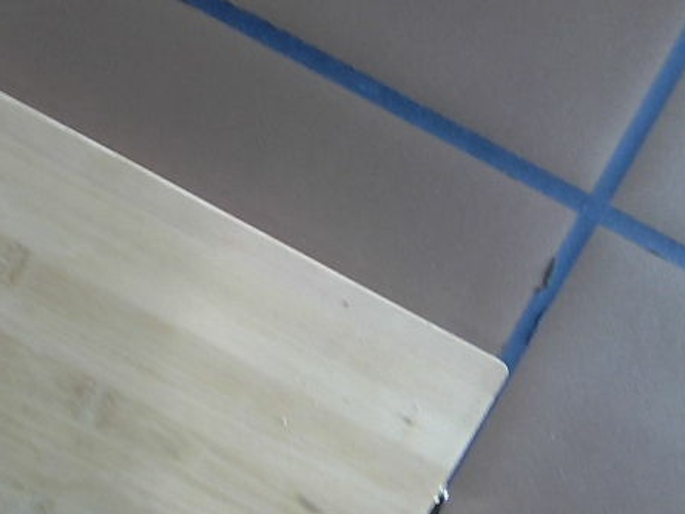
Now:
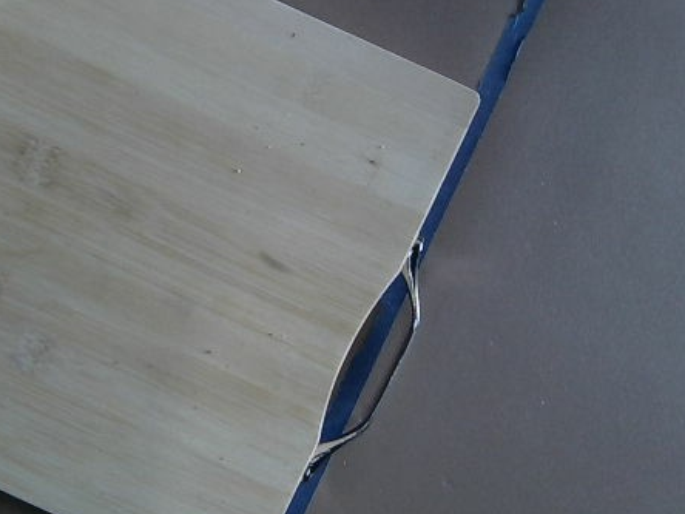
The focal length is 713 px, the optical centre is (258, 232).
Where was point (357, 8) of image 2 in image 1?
[400, 273]
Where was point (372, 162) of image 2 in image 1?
[407, 421]
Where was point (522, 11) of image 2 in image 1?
[546, 287]
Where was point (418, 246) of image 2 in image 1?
[443, 496]
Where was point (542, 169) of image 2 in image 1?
[552, 426]
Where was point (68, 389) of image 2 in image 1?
out of view
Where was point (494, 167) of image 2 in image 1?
[511, 423]
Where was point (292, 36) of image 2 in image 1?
[342, 300]
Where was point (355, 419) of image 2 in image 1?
out of view
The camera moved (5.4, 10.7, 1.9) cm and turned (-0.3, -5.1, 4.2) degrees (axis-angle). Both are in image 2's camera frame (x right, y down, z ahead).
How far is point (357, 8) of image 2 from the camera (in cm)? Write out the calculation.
In image 1: (400, 273)
Lens distortion: small
With the camera's turn undone = (400, 273) rotated by (0.3, 5.1, -4.2) degrees = (470, 257)
Shift in y = 257 − 8 = 249 px
Pixels from centre = 257 − 232 = 25 px
Depth = (focal length × move down − pixels from centre × move ahead) / shift = (713 × 10.7 − 25 × 1.9) / 249 = (7629.1 − 47.5) / 249 = 7581.6 / 249 = 30.4 cm
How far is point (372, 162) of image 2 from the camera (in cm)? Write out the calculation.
In image 1: (407, 421)
Lens distortion: small
With the camera's turn undone = (407, 421) rotated by (0.3, 5.1, -4.2) degrees = (488, 407)
Shift in y = 407 − 162 = 245 px
Pixels from centre = 407 − 232 = 175 px
Depth = (focal length × move down − pixels from centre × move ahead) / shift = (713 × 10.7 − 175 × 1.9) / 245 = (7629.1 − 332.5) / 245 = 7296.6 / 245 = 29.8 cm
